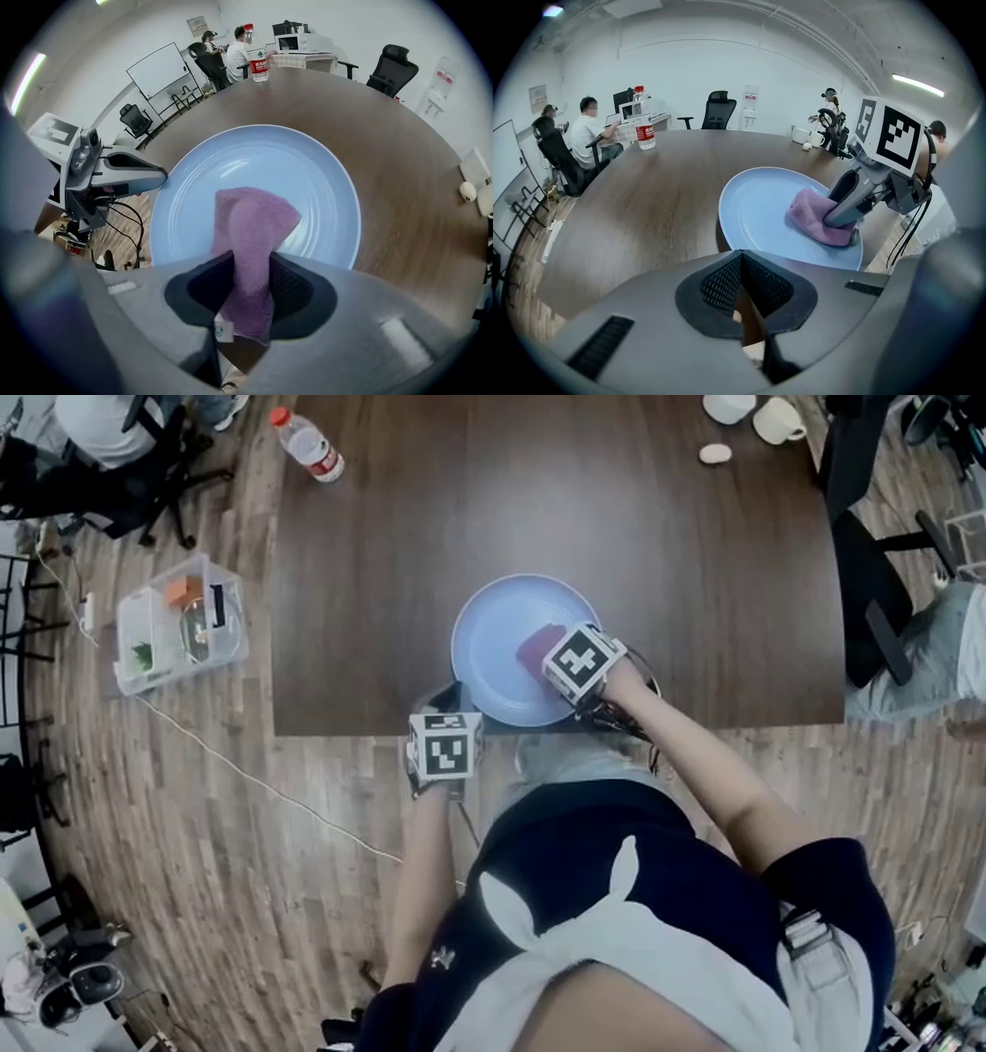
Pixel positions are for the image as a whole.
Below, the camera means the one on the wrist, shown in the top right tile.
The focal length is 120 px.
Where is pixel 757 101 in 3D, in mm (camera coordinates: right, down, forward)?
(358, -2040, 2116)

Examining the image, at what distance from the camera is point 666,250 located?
0.441 feet

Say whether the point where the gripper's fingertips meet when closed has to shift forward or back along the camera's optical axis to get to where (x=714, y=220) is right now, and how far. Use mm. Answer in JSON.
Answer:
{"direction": "forward", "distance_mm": 75}

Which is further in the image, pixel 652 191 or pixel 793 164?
pixel 793 164

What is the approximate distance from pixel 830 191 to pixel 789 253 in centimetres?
14.2

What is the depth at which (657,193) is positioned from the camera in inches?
8.13

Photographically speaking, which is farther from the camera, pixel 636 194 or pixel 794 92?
pixel 794 92

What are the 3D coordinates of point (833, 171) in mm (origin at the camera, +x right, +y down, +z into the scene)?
(409, -103, 436)

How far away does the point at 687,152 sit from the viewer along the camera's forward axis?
0.363 m

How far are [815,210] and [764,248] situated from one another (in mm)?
101

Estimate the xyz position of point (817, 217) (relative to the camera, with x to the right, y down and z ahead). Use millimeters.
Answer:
(123, 36, 168)

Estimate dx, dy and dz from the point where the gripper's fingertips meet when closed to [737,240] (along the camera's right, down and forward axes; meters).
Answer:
(-0.013, 0.005, 0.037)

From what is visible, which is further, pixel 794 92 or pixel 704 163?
pixel 794 92

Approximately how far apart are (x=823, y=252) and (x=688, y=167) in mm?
345

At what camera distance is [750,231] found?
0.159 m

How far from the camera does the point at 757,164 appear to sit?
0.358m

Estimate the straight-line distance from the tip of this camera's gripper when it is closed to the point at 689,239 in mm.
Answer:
93

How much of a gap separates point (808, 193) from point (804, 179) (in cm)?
8.7

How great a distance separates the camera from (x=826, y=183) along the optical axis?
1.125 feet

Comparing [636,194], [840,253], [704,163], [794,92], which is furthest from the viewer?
[794,92]

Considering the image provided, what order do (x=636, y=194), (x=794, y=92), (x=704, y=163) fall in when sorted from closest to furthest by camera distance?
(x=636, y=194), (x=704, y=163), (x=794, y=92)

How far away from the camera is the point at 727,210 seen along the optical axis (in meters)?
0.171

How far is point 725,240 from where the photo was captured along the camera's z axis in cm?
16.1

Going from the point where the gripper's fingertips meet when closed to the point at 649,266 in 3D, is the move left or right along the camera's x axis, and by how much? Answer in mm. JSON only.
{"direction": "left", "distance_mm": 125}

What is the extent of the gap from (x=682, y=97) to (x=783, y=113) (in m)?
2.264

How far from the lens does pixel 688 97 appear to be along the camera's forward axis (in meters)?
1.842

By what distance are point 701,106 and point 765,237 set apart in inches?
110.53
